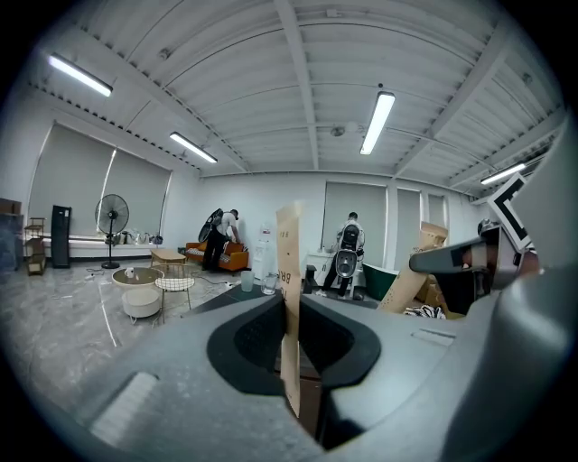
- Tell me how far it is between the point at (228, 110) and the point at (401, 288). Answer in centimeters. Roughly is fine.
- Around 273 centimeters.
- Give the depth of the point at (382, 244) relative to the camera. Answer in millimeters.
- Around 2913 millimeters.
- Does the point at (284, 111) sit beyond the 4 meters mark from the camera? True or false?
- False.
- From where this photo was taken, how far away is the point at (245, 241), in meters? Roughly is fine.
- Around 3.60 meters.
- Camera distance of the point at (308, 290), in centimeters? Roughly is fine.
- Around 67 centimeters.
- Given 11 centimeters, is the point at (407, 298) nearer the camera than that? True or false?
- False.
